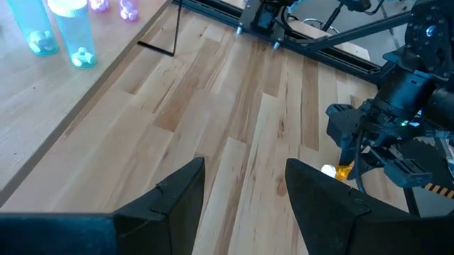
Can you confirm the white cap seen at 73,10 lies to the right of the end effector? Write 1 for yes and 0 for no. 0
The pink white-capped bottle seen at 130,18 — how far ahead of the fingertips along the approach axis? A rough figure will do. roughly 21 cm
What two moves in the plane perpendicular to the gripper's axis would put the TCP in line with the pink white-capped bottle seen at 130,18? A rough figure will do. left 13 cm / up 9 cm
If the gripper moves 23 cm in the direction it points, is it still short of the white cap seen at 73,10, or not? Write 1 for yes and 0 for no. 0
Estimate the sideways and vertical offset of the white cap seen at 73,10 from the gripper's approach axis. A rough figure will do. left 13 cm / up 8 cm
